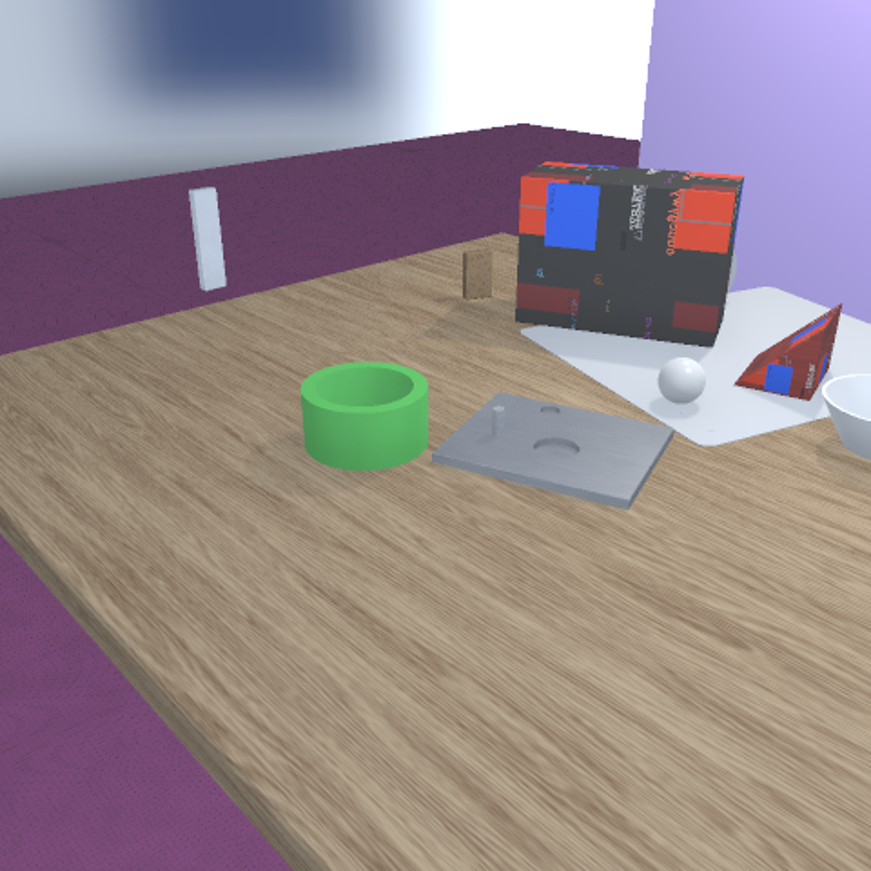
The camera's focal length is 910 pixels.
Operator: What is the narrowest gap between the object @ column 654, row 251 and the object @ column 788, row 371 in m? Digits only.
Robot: 0.042
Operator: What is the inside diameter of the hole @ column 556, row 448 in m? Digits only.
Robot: 0.035
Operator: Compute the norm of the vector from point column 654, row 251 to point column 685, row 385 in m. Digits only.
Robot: 0.183
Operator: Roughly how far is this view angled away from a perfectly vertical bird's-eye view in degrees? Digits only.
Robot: 63
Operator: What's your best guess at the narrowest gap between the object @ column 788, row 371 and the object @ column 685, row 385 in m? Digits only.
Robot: 0.051
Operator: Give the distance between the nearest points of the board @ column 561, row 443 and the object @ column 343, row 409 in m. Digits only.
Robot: 0.013
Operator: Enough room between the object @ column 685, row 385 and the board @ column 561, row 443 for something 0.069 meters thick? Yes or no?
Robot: no
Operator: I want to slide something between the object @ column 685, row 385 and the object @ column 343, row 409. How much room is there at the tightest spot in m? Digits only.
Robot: 0.207
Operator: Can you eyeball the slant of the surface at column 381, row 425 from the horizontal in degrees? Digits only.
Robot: 90
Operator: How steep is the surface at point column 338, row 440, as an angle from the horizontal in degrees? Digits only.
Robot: 90
